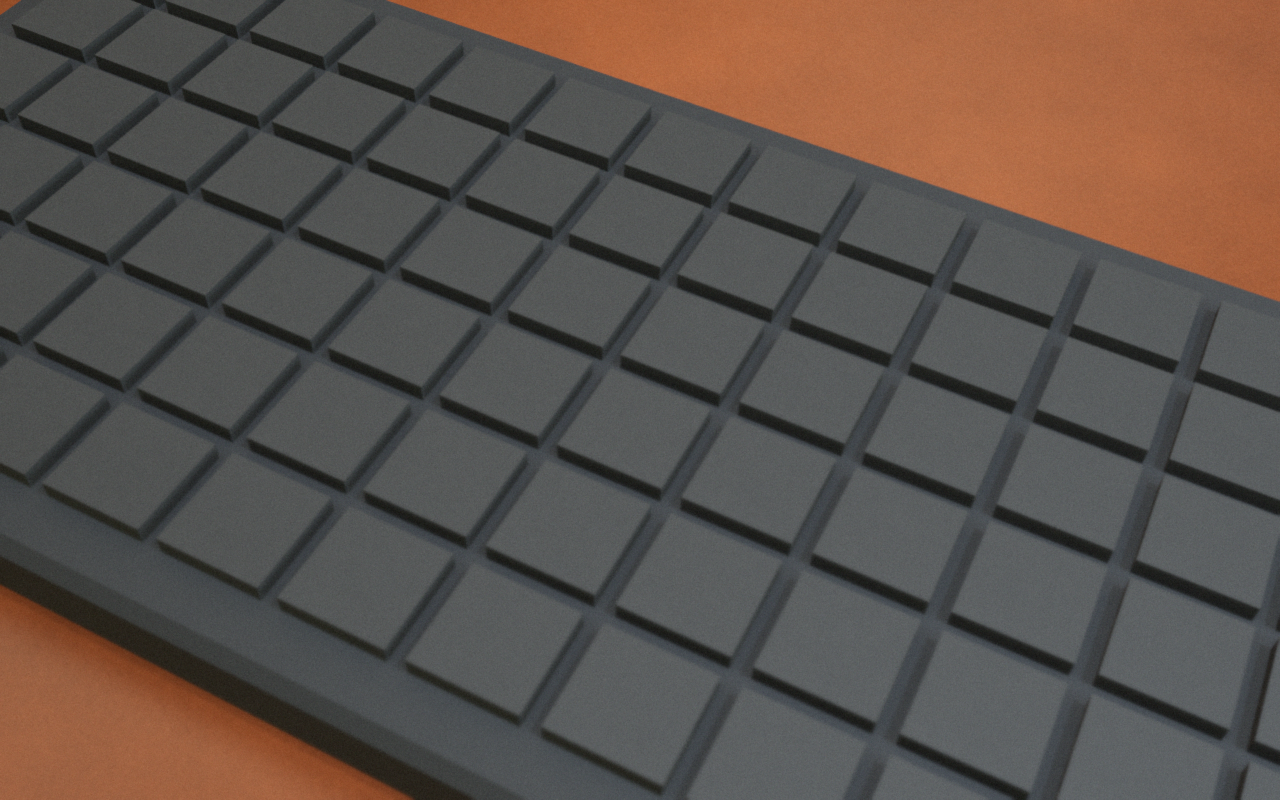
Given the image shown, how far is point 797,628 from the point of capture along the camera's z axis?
0.574 feet

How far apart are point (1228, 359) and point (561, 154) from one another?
0.110 meters

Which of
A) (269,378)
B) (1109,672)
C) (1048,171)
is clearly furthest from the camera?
(1048,171)

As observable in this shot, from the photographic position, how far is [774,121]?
26.7 cm

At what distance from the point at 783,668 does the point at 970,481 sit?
4.0 cm

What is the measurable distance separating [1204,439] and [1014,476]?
0.029 meters

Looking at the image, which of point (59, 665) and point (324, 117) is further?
point (324, 117)

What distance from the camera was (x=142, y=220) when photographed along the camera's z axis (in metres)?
0.219

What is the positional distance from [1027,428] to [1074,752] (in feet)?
0.171

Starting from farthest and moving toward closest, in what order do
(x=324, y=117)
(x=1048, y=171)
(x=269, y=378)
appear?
(x=1048, y=171), (x=324, y=117), (x=269, y=378)

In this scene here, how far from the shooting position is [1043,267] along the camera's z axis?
8.59 inches

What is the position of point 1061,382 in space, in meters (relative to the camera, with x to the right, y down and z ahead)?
(0.061, -0.003, 0.203)

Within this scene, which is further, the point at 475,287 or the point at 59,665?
the point at 475,287

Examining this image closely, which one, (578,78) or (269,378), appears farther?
(578,78)

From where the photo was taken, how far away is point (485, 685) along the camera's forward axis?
0.553 ft

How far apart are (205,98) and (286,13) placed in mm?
27

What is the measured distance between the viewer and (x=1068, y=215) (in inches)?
9.91

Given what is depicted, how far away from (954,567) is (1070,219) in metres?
0.093

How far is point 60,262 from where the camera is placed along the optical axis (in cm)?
21.3

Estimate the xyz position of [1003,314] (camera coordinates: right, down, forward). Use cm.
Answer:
(5.5, -1.3, 21.1)

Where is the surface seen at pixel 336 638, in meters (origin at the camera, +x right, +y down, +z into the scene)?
(-0.038, 0.030, 0.175)

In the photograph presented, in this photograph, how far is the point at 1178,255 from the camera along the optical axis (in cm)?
24.6

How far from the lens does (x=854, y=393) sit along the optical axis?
0.657 ft
